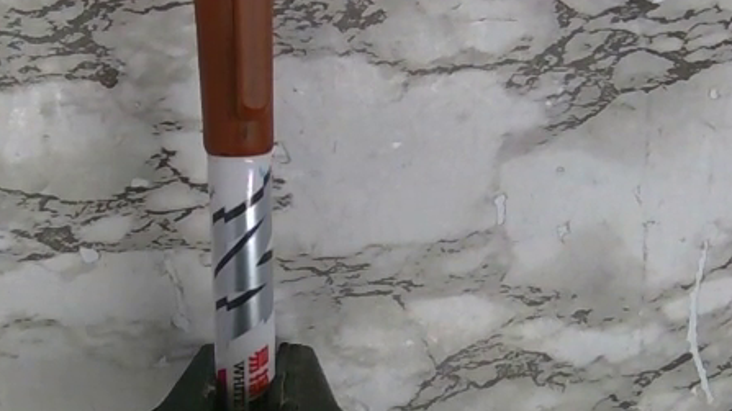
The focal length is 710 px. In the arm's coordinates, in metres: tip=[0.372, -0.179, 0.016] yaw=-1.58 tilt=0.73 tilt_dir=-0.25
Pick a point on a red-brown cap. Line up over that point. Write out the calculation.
Red-brown cap: pixel (230, 2)
Spot straight below the gripper: (251, 354)
Offset right in the image ≈ -0.010 m
Offset up in the image ≈ 0.064 m
Image right, in the arm's axes = (cos(yaw), sin(yaw)) = (cos(-1.58), sin(-1.58)) = (-0.009, -1.000)
Image up, in the arm's axes = (-sin(yaw), cos(yaw)) = (1.000, -0.009)
Move = offset right · image right + offset up · image up = -0.010 · (-0.009, -1.000) + 0.064 · (1.000, -0.009) = (0.064, 0.009) m
Goal = tip + move = (0.372, -0.179) + (0.064, 0.009) = (0.436, -0.170) m
Length of the move = √(0.064² + 0.009²) = 0.065 m
Already lined up (within 0.02 m)? 0.065 ≥ 0.02, so no
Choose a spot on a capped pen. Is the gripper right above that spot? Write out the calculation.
Capped pen: pixel (241, 239)
Spot straight below the gripper: (251, 354)
Offset right in the image ≈ -0.007 m
Offset up in the image ≈ 0.030 m
Image right, in the arm's axes = (cos(yaw), sin(yaw)) = (cos(-1.58), sin(-1.58)) = (-0.009, -1.000)
Image up, in the arm's axes = (-sin(yaw), cos(yaw)) = (1.000, -0.009)
Move = offset right · image right + offset up · image up = -0.007 · (-0.009, -1.000) + 0.030 · (1.000, -0.009) = (0.030, 0.007) m
Goal = tip + move = (0.372, -0.179) + (0.030, 0.007) = (0.402, -0.172) m
Length of the move = √(0.030² + 0.007²) = 0.031 m
Lined up (within 0.02 m)? 0.031 ≥ 0.02, so no
